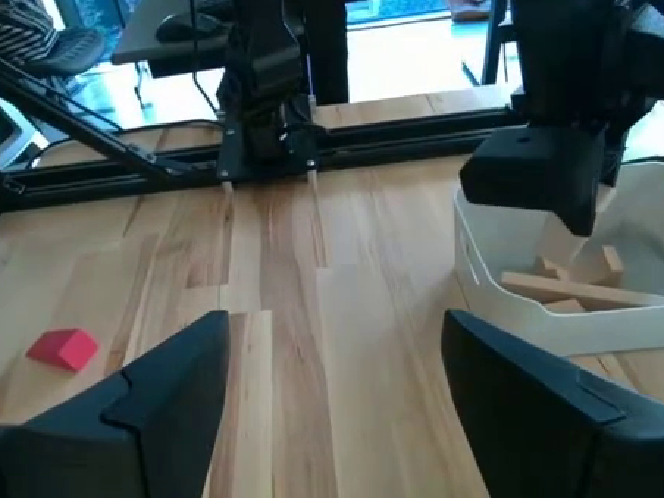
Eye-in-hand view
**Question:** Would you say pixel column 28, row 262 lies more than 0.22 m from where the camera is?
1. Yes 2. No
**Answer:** 1

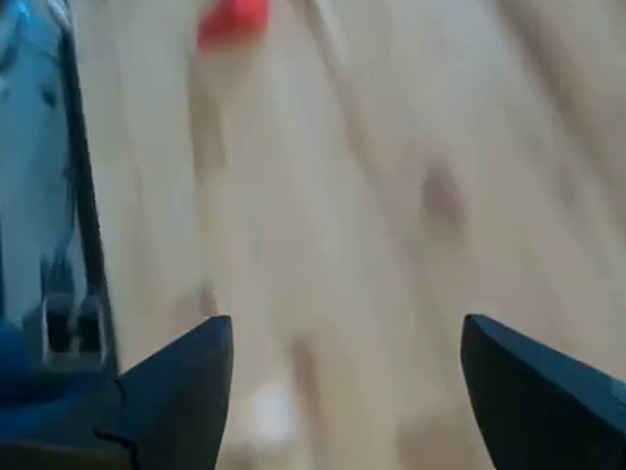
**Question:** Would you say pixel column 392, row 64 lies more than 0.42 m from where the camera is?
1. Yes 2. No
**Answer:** 2

